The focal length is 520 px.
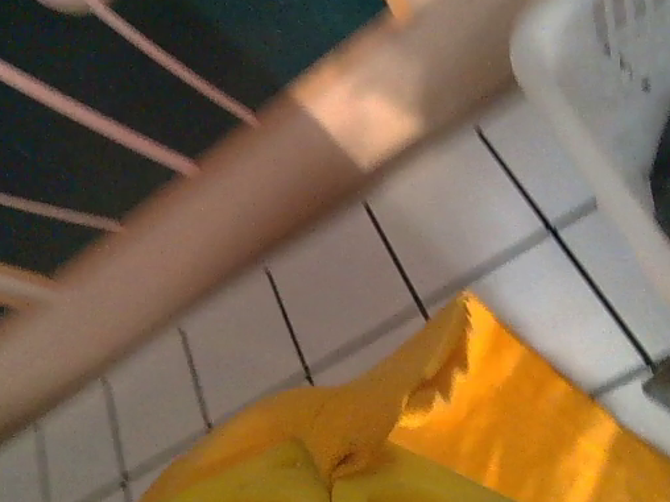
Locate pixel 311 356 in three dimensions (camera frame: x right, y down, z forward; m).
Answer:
(-0.018, 0.080, 0.394)

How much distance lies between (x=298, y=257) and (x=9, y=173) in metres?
0.21

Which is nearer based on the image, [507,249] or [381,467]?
[381,467]

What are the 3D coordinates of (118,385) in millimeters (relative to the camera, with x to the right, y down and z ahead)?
(-204, 126, 476)

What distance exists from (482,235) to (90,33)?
0.874 feet

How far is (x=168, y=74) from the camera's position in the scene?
0.955 feet

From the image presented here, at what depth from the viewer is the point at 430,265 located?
0.38 meters

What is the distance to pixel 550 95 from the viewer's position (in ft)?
0.88

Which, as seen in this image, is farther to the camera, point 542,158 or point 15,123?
point 542,158

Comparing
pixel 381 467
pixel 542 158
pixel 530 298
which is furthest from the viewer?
pixel 542 158

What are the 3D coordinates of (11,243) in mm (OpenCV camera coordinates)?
(-218, -5, 342)

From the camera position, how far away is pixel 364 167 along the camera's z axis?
1.364ft

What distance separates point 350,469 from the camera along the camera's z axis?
0.243ft

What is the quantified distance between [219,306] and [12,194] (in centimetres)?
18.8

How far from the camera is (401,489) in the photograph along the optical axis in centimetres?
6.9

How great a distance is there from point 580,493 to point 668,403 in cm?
13.1

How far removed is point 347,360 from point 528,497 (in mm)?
146

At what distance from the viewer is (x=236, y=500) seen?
68 mm

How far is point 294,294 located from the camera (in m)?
0.42

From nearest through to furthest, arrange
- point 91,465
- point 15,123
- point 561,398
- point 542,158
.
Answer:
point 15,123 → point 561,398 → point 542,158 → point 91,465

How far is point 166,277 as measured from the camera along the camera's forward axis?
0.43m

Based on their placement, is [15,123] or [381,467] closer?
[381,467]

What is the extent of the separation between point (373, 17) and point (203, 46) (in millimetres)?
103
